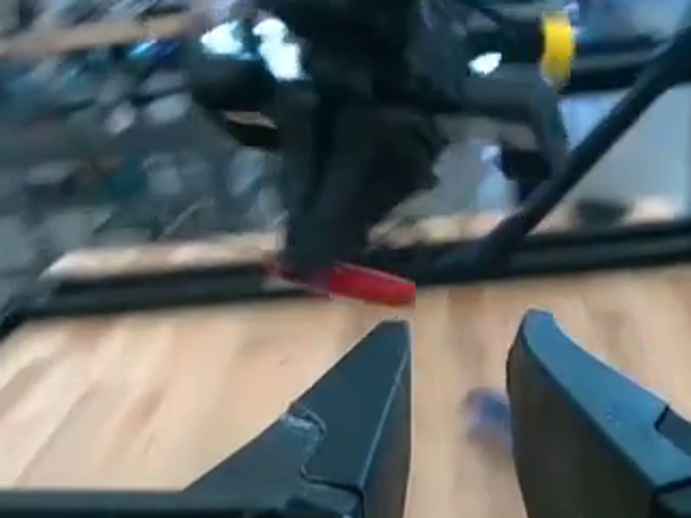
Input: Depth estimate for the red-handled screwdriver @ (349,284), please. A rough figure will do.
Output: 314 millimetres.
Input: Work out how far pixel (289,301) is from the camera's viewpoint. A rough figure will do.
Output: 726 millimetres.
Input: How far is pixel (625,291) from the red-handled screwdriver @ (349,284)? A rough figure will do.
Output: 411 millimetres.
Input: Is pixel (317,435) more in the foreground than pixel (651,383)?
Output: Yes.
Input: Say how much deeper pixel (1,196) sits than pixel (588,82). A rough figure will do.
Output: 1598 millimetres.
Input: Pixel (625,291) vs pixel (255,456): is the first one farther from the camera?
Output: Yes.
